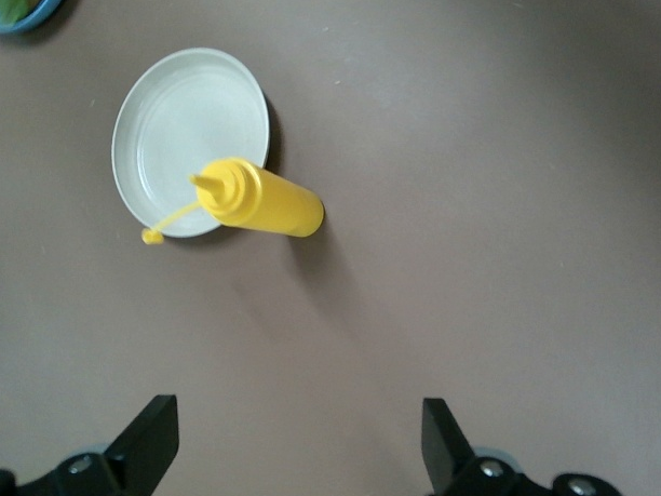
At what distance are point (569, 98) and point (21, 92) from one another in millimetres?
655

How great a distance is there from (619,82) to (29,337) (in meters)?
0.680

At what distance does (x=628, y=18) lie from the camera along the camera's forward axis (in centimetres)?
32.9

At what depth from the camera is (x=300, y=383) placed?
1.277 ft

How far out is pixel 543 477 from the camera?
1.049 feet

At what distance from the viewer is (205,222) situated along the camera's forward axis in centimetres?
42.0

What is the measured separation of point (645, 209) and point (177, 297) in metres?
0.433

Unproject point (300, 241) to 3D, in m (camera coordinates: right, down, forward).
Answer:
(-0.028, -0.006, 0.402)

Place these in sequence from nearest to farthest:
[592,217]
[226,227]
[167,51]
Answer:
[592,217]
[226,227]
[167,51]

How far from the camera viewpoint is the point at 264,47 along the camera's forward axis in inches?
17.25

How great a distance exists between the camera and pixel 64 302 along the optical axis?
1.658 feet

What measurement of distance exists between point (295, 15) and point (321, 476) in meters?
0.450

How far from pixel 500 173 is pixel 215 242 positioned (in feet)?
0.929

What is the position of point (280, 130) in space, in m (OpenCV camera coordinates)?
(-0.051, -0.119, 0.423)

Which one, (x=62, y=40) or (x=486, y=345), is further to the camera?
(x=62, y=40)

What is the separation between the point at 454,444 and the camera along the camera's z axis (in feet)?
0.375

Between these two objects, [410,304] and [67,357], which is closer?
[410,304]

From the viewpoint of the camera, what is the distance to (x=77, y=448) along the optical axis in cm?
47.8

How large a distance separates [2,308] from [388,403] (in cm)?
51.5

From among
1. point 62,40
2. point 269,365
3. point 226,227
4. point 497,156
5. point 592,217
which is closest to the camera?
point 592,217

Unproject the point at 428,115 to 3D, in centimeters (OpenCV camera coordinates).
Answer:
(8.7, -11.9, 37.4)

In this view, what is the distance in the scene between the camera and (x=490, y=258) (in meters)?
0.346

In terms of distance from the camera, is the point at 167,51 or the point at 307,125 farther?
the point at 167,51
